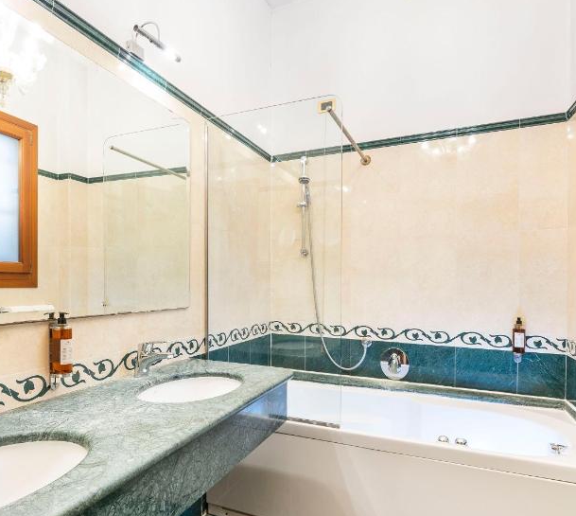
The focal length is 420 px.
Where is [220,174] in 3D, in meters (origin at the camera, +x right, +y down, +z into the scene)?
(-0.38, -0.46, 2.36)

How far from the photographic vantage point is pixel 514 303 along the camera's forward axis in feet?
8.16

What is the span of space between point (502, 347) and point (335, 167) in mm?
1382

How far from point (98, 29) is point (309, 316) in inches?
70.5

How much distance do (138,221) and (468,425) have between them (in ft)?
6.60

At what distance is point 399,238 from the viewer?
271 centimetres

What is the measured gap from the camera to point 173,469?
96 cm

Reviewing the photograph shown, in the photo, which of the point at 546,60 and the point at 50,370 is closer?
the point at 50,370

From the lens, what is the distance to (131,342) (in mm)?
1645

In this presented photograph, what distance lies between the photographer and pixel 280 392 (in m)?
1.73

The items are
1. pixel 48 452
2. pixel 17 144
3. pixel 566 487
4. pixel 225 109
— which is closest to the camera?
pixel 48 452

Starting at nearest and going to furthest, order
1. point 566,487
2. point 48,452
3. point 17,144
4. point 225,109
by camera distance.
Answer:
point 48,452
point 17,144
point 566,487
point 225,109

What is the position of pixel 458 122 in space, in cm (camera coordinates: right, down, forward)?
(96, -77, 262)

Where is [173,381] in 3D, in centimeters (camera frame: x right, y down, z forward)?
(-47, 51, 167)

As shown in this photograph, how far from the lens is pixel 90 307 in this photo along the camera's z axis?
1.44m

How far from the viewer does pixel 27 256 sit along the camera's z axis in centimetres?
122

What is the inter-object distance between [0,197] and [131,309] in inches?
26.1

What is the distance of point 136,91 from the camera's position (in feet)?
5.67

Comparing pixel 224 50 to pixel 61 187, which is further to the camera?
pixel 224 50

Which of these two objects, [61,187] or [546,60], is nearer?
[61,187]

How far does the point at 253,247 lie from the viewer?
8.45ft

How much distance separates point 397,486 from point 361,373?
0.99m

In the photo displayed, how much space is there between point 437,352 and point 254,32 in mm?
2309
